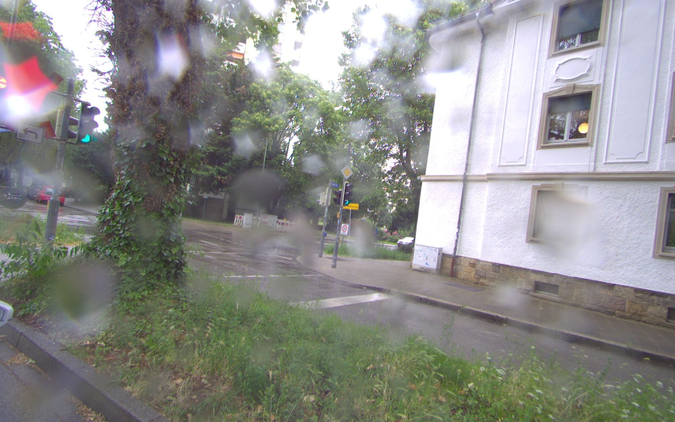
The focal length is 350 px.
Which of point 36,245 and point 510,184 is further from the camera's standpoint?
point 510,184

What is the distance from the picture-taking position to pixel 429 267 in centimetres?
1390

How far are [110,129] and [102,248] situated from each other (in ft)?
100

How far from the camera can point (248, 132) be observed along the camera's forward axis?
3218 centimetres

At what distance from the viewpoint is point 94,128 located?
23.2 feet

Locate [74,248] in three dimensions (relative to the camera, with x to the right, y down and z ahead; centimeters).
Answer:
(-671, 69, 877)

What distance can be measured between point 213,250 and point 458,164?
32.9 feet

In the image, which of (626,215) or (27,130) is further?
(626,215)

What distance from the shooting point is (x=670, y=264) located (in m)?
8.95

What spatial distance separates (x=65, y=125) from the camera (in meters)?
6.82

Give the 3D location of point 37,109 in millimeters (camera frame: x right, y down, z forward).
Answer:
(-5618, -1996, 6461)

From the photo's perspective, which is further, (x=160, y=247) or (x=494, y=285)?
(x=494, y=285)

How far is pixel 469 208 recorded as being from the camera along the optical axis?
13347 millimetres

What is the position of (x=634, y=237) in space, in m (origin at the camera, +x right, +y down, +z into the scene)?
(8.09, 0.45, 9.51)

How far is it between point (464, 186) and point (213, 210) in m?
41.2

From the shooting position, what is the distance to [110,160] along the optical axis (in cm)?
3716

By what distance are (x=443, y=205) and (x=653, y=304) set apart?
6.98 meters

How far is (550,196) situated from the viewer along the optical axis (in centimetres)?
1164

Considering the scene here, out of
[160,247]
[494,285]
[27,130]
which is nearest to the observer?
[160,247]

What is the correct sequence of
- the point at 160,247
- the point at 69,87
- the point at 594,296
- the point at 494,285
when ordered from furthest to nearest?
the point at 494,285 > the point at 594,296 > the point at 69,87 > the point at 160,247

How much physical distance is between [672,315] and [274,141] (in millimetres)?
35917

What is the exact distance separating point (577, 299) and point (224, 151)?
3020cm

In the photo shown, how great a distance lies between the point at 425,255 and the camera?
14.1 metres
